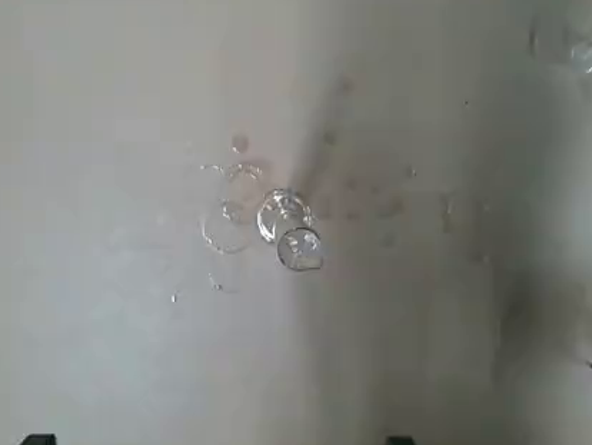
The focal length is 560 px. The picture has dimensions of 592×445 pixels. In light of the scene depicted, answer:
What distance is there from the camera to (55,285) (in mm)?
592

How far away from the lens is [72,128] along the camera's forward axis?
57.7cm

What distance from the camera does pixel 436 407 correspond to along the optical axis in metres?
0.65

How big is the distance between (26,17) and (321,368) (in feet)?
1.60

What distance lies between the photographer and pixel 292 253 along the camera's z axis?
61.3cm

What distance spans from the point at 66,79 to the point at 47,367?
12.49 inches

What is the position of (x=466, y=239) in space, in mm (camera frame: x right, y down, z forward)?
(188, 20, 630)

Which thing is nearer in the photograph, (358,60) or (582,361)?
(358,60)

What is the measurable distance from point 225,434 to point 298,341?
0.14 m

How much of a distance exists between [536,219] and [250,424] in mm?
397

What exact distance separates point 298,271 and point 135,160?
21.3 centimetres

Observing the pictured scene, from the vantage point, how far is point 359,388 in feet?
2.09

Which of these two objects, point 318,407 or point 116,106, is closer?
point 116,106

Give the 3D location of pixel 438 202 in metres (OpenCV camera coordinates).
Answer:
(0.154, -0.021, 0.622)

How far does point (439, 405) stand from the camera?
64.9 centimetres

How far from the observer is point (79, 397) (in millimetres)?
608

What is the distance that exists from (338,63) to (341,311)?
0.27m

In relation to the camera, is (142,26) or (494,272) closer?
(142,26)

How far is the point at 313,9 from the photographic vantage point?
23.17 inches

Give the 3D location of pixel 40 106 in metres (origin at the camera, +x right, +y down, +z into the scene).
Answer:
(-0.268, -0.122, 0.572)

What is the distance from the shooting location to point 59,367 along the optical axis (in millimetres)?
602
